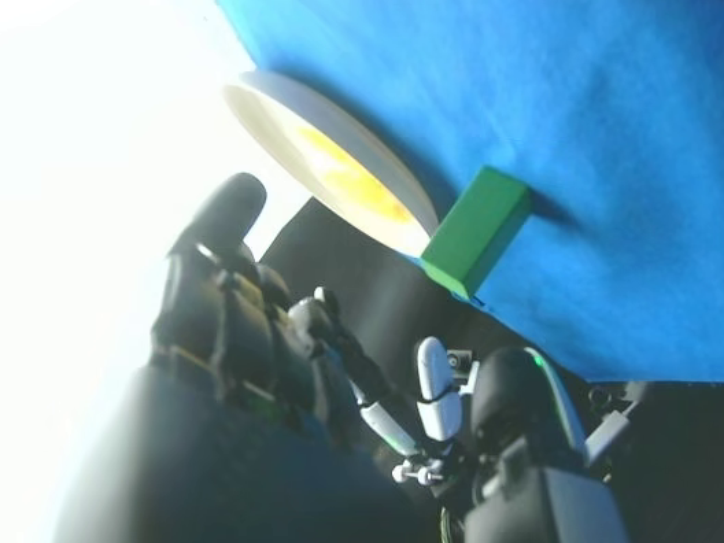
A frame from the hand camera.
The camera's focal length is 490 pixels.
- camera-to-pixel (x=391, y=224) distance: 37.8 cm.
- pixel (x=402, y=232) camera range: 37.2 cm.
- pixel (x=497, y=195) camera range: 19.8 cm.
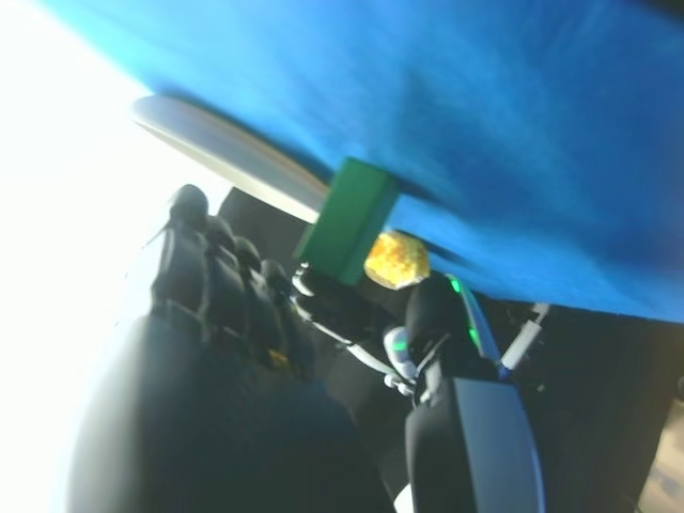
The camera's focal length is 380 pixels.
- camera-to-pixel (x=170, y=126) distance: 19.0 cm.
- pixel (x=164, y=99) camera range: 19.8 cm.
